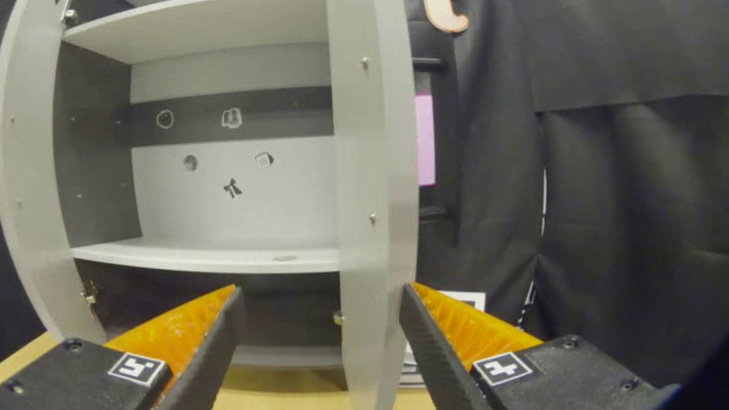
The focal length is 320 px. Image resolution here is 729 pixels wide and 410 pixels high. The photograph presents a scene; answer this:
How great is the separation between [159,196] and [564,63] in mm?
1245

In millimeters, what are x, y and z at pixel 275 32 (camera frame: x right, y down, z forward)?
(-160, -371, 493)

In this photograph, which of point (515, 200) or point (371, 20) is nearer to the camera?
point (371, 20)

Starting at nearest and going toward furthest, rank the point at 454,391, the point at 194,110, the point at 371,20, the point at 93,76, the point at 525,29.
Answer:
the point at 454,391, the point at 371,20, the point at 93,76, the point at 194,110, the point at 525,29

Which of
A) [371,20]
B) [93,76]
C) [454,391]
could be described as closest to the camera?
[454,391]

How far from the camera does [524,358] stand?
0.077 m

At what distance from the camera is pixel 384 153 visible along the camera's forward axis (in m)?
0.146

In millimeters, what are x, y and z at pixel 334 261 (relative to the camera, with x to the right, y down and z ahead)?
(-43, 95, 454)

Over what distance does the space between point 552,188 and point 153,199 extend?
3.998 ft

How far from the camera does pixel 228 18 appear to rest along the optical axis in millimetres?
393

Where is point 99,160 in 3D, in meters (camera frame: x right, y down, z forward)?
(-0.526, -0.086, 0.453)

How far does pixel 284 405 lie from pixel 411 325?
0.547 m

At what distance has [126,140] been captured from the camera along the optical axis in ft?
1.810

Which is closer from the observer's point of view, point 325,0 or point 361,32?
point 361,32

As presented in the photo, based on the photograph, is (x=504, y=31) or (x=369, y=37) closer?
(x=369, y=37)

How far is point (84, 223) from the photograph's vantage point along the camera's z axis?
40.2 centimetres

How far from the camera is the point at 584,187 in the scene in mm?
821

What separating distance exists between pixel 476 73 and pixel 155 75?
3.120ft

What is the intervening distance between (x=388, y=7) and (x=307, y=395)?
2.276 feet

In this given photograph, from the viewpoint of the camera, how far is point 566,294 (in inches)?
36.37

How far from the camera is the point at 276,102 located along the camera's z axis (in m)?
0.617

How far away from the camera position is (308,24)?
1.538ft

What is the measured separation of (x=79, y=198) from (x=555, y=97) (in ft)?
4.268
